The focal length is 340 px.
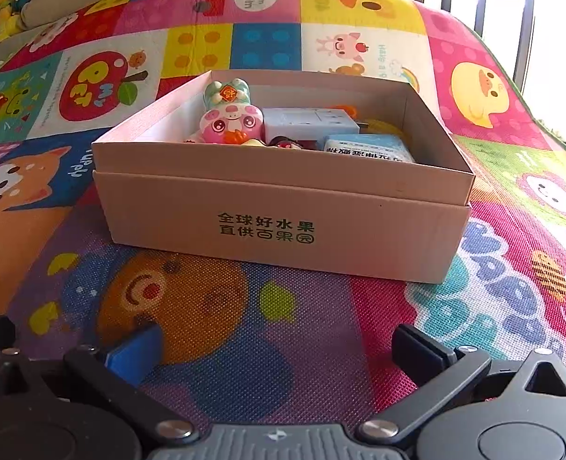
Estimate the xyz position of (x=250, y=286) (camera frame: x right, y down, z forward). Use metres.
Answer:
(-0.017, 0.029, 0.179)

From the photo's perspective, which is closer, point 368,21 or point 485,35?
point 368,21

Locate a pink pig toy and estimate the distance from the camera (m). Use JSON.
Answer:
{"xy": [231, 120], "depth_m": 0.256}

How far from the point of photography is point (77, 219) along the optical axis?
0.23 m

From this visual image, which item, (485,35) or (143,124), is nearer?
(143,124)

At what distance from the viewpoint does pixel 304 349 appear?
0.15 meters

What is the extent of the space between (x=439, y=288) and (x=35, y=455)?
19.0 centimetres

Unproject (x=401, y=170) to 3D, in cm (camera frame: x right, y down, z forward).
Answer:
(5.2, -2.6, 14.6)

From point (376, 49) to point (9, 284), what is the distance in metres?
0.52

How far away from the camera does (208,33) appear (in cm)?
45.6

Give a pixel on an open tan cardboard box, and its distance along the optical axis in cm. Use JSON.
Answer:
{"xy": [282, 212], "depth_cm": 16.8}

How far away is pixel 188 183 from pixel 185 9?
0.46 m

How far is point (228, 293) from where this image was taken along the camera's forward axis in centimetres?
17.6

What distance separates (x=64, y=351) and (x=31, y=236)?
122 mm

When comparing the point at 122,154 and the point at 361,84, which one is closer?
the point at 122,154

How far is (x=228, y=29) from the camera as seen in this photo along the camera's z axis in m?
0.46

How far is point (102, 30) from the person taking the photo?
461 mm

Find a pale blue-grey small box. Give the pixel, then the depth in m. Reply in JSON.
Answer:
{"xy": [310, 124], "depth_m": 0.270}

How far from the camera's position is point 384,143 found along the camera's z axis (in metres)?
0.22

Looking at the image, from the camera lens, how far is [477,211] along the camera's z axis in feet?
0.79

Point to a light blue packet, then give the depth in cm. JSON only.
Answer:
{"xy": [366, 146], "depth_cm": 21.2}

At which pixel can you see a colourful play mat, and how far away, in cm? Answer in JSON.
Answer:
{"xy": [225, 348], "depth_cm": 14.8}
